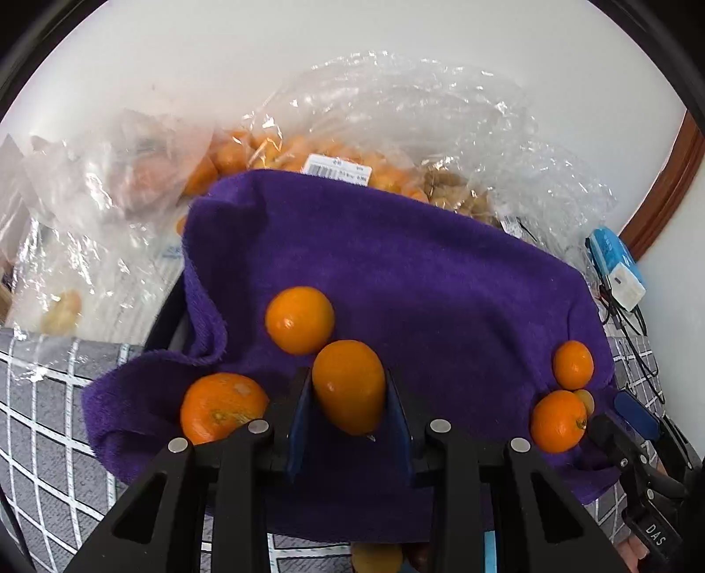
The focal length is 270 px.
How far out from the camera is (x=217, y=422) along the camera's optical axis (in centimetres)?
8.7

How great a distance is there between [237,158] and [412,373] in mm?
226

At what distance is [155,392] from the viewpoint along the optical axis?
86 mm

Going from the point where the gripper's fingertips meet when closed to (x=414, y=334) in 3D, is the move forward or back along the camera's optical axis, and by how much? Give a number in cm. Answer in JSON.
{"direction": "forward", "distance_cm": 3.2}

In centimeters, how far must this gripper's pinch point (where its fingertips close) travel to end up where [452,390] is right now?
6.5

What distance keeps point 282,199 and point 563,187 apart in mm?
327

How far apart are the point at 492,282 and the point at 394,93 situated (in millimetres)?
200

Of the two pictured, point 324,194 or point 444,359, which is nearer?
point 444,359

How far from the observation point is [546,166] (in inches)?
8.61

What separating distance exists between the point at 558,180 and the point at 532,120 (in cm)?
9.0

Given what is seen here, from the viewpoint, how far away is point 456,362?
0.158m

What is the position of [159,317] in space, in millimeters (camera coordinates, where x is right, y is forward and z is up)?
(-88, 104, -6)

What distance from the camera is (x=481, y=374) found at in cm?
15.6

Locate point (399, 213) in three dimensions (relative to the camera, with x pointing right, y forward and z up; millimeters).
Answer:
(38, 194, 69)

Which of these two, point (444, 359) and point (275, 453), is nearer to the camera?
point (275, 453)

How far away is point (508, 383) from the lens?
15.6 centimetres

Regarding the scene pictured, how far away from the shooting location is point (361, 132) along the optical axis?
22.0 centimetres

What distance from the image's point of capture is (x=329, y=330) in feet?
0.437

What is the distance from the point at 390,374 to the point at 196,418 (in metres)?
0.081

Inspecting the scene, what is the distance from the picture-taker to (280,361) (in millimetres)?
136

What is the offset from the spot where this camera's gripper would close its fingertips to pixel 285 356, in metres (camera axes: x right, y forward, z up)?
(-0.033, 0.007, 0.008)

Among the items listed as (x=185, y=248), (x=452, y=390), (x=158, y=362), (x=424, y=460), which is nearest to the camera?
(x=424, y=460)

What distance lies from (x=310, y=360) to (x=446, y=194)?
19.8 centimetres

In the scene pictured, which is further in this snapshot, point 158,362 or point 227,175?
point 227,175

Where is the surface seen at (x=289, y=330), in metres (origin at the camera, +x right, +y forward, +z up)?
(-0.028, 0.124, -0.011)

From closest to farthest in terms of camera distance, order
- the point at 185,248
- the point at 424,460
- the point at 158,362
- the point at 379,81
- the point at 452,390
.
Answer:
1. the point at 424,460
2. the point at 158,362
3. the point at 185,248
4. the point at 452,390
5. the point at 379,81

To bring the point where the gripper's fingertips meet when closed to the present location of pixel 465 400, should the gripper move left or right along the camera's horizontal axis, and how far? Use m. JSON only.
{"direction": "right", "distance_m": 0.070}
